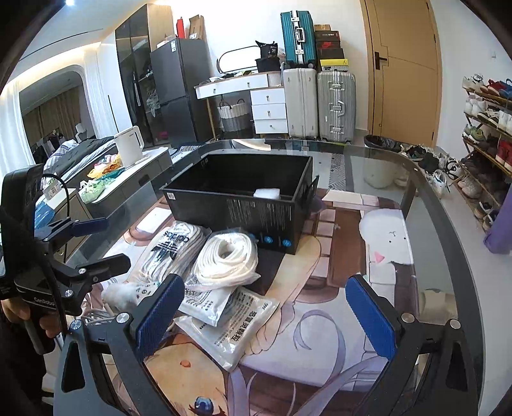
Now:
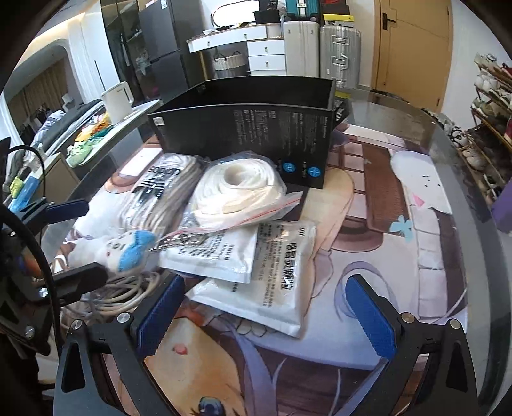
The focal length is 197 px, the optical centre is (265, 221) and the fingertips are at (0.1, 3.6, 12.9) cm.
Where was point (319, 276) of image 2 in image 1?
[284, 319]
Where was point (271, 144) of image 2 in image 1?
[254, 223]
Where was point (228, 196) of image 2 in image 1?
[217, 267]
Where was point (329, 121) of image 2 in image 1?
[293, 208]
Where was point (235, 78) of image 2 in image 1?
[231, 153]
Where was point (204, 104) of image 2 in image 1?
[205, 188]
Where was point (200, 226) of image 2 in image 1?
[199, 284]
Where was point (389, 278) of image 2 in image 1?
[339, 321]
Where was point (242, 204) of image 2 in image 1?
[225, 273]
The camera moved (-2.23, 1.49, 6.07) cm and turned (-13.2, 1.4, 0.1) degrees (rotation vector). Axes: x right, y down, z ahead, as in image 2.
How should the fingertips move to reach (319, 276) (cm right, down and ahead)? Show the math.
Same point in image 1: (284, 319)
Lens distortion: small
With the camera's turn undone = (284, 319) rotated by (13.2, -1.4, -0.1) degrees = (278, 267)
Shift in x = 278 - 319 = -41 px
Pixels from centre = 278 - 265 = 13 px
Depth = (focal length * move right - pixels from centre * move ahead) / shift = (197 * (-2.23) - 13 * 6.07) / (-41) = (-439.31 - 78.91) / (-41) = -518.22 / (-41) = 12.6 cm
Right of the camera ~ 3.6 cm
Down from the camera ~ 3.7 cm
Offset = (right, down, depth) - fingertips = (3.6, 3.7, 12.6) - (0.1, 3.6, 12.9) = (3.5, 0.1, -0.3) cm
Between the fingers? maybe
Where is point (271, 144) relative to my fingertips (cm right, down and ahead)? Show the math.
Same point in image 1: (254, 223)
Lens distortion: too large to triangulate
Depth ~ 14.7 cm
Right of the camera ~ 0.5 cm
Down from the camera ~ -6.1 cm
Offset = (right, down, depth) - fingertips = (0.5, -6.1, 14.7) - (0.1, 3.6, 12.9) = (0.4, -9.7, 1.8) cm
Between the fingers? no
